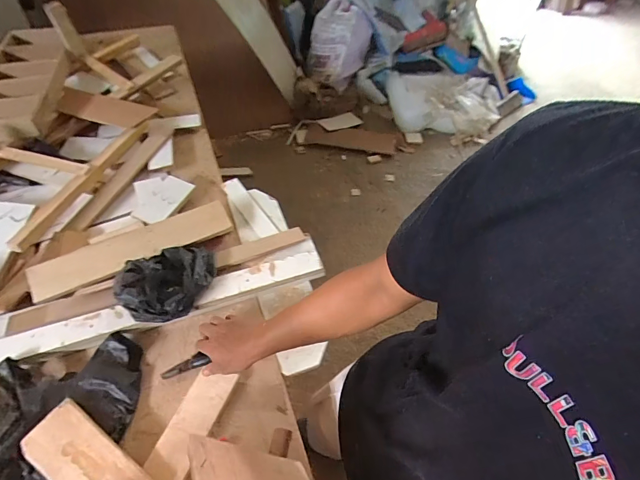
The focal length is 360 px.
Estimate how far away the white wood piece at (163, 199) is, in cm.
90.2
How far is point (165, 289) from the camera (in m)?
0.701
